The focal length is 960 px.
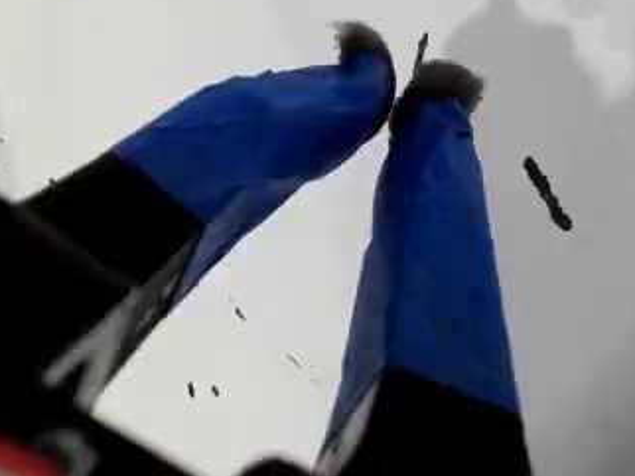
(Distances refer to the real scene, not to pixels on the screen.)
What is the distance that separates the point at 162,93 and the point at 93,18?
37mm

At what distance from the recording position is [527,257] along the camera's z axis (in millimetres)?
177

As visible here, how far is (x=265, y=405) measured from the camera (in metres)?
0.223

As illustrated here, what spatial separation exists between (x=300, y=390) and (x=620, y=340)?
2.96 inches

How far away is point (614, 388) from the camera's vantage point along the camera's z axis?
0.560ft

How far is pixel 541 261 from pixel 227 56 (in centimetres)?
9.0

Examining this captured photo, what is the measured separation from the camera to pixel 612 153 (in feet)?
0.537

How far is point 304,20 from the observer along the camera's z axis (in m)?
0.202

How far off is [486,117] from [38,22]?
0.157 m

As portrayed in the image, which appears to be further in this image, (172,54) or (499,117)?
(172,54)

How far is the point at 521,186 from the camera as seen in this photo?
175mm

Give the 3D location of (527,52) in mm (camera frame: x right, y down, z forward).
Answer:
(38, -34, 171)

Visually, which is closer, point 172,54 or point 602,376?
point 602,376

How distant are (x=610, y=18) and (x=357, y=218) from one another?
2.61 inches

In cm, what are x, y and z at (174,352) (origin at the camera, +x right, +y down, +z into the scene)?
(-3.4, 2.7, 24.1)

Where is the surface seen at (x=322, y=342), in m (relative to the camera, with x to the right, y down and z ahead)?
(0.001, 0.022, 0.210)

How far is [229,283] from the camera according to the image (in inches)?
8.90

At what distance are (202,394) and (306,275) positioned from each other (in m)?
0.045

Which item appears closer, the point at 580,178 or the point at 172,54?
the point at 580,178

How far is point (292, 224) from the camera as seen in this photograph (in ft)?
0.695

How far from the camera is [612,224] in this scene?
0.166 meters
